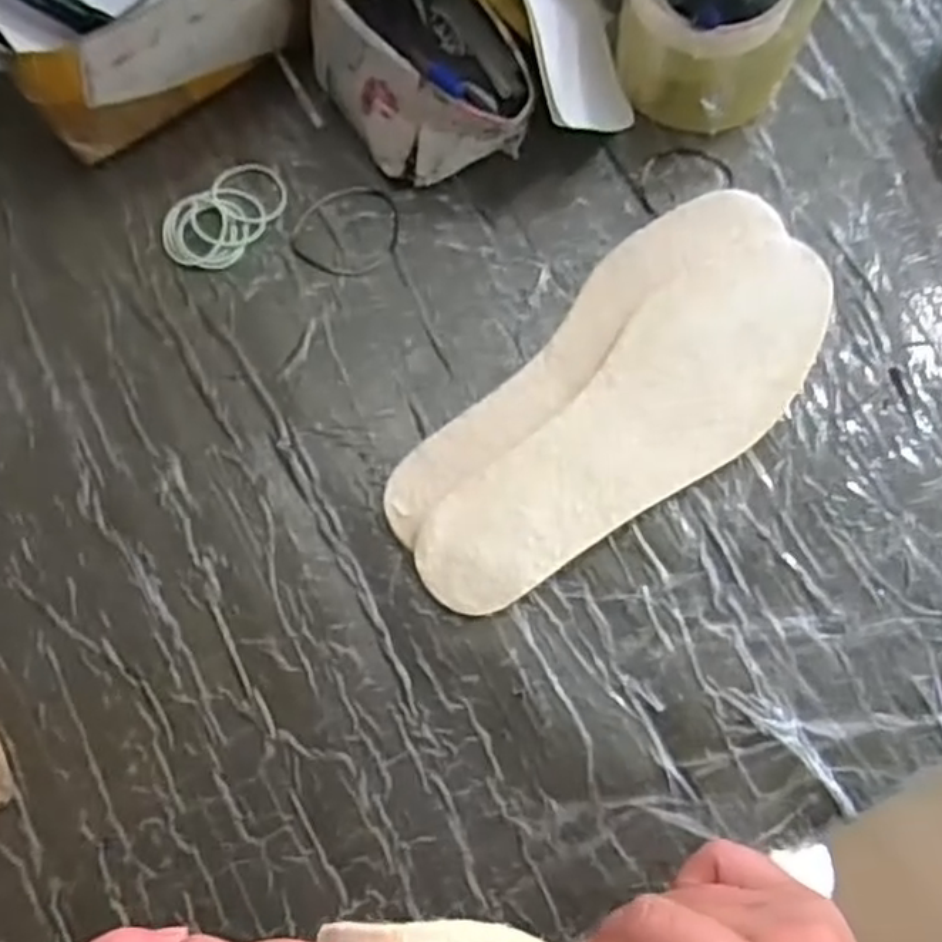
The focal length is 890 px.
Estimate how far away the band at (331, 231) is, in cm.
52.6
